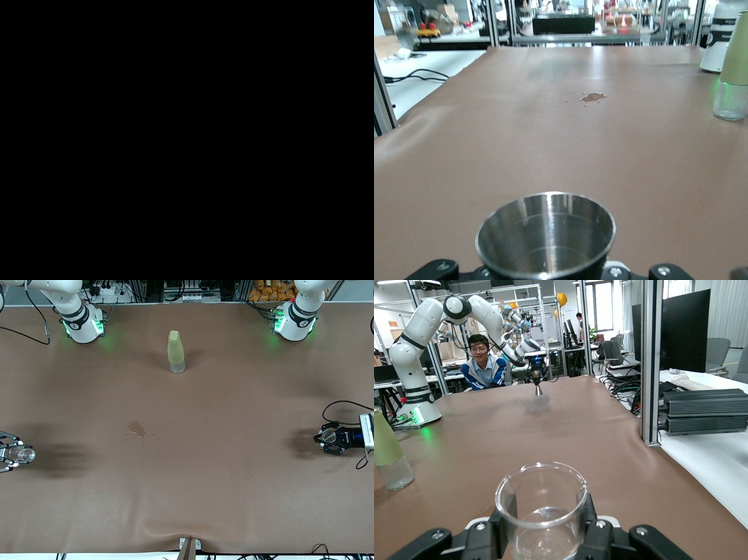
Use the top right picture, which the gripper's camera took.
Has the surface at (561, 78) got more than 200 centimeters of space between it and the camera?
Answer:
no
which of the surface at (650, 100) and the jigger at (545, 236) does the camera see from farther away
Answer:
The surface at (650, 100) is further.
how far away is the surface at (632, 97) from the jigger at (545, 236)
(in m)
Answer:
~0.721 meters
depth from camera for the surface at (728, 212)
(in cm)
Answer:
Around 37.2 centimeters.
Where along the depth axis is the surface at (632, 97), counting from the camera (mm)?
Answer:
About 836 millimeters.
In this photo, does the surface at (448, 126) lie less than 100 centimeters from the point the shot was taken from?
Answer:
yes
